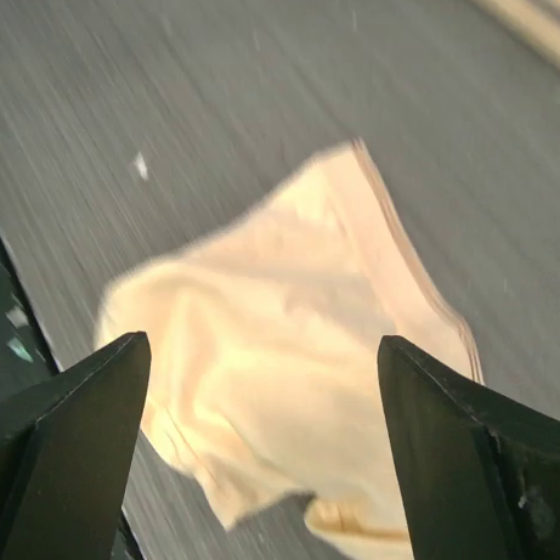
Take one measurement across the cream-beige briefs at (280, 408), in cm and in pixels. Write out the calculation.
Actual span ≈ 18.1 cm
Edge pixels: (175, 469), (453, 310)
Span in the image = √((453 − 175)² + (469 − 310)²) = 320 px
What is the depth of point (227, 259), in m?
0.30
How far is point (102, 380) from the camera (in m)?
0.11
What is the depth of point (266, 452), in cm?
26.3
